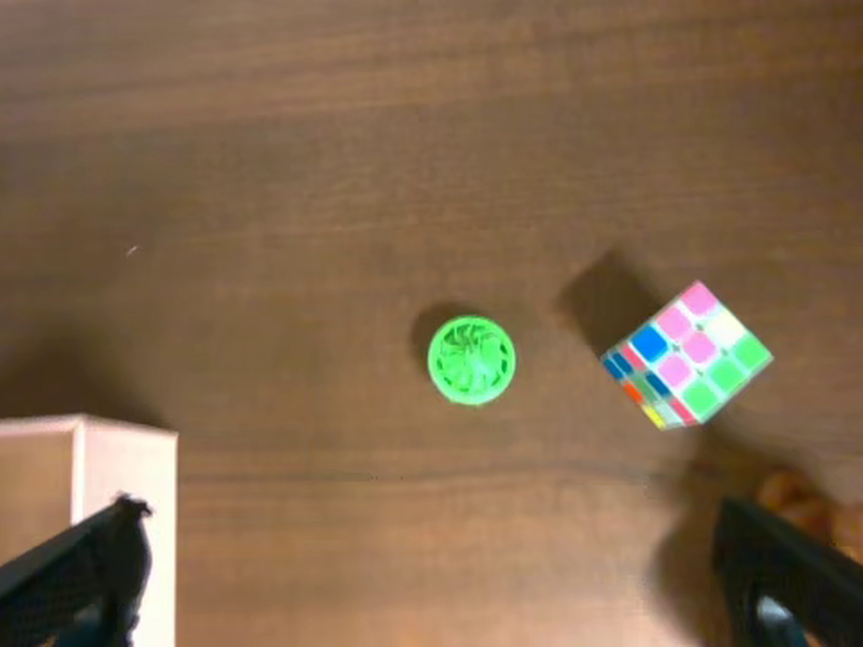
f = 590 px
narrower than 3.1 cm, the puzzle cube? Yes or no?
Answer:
No.
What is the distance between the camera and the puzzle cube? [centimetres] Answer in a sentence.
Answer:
It's roughly 31.3 cm from the lens.
